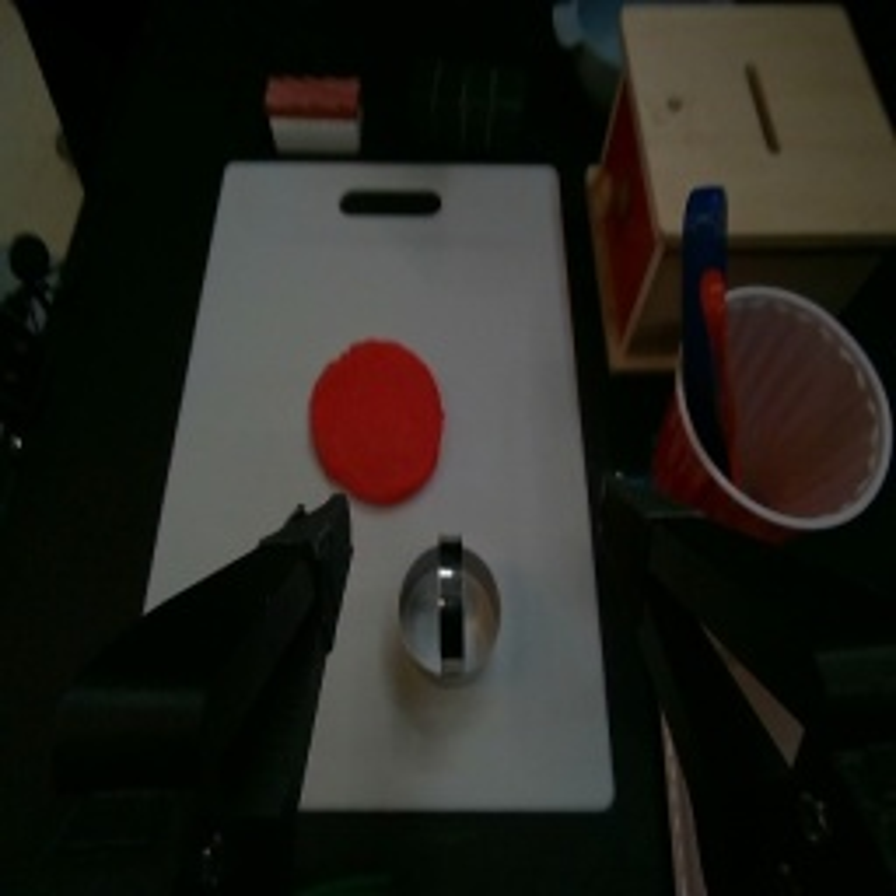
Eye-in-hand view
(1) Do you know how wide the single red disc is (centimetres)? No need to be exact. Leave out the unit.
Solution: 9
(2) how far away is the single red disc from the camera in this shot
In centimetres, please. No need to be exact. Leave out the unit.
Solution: 36
